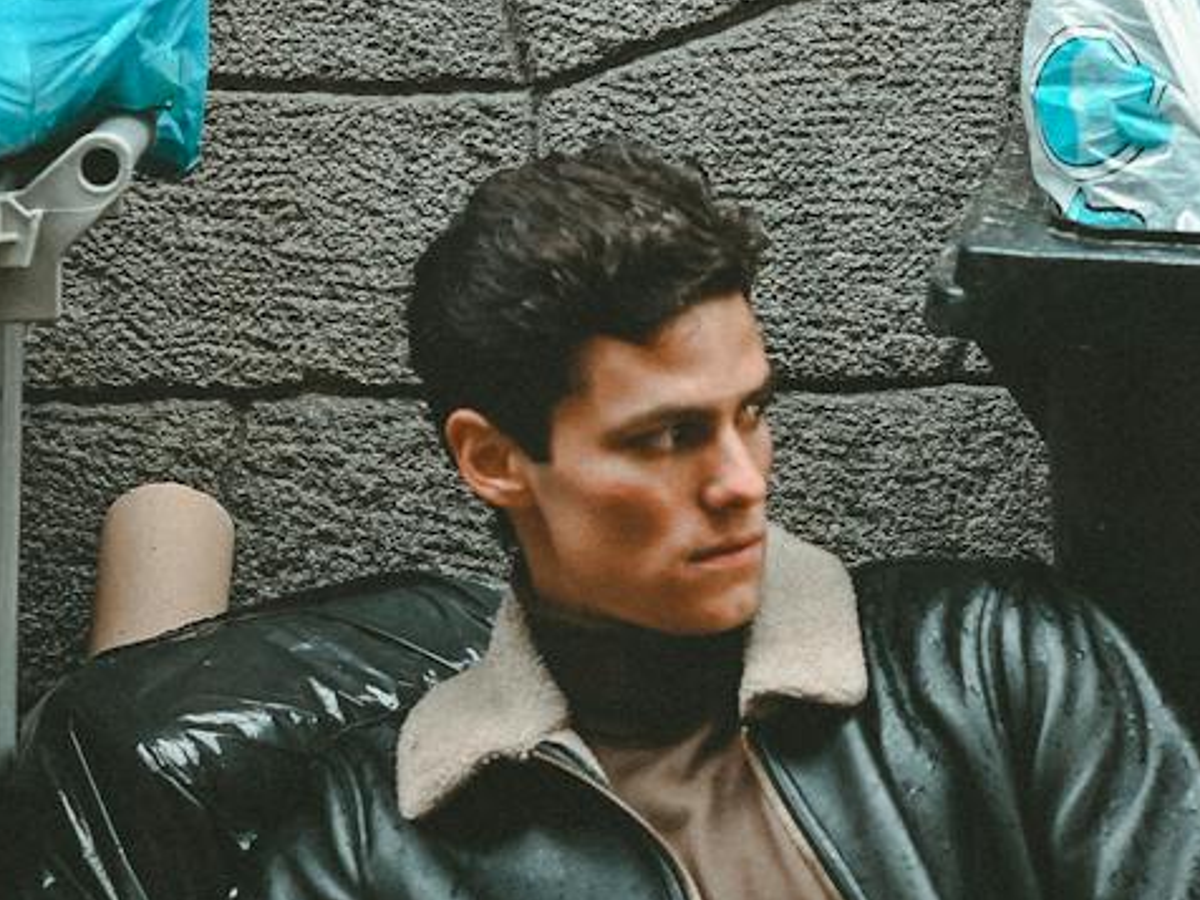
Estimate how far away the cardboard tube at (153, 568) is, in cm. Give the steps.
Edges: (162, 481), (162, 636)
Physical span: about 13.3 cm
Apparent span = 636 - 481 = 155 px
Focal length: about 4550 px
Distance from the camera = focal length * physical span / apparent span = 4550 * 13.3 / 155 = 390.4 cm
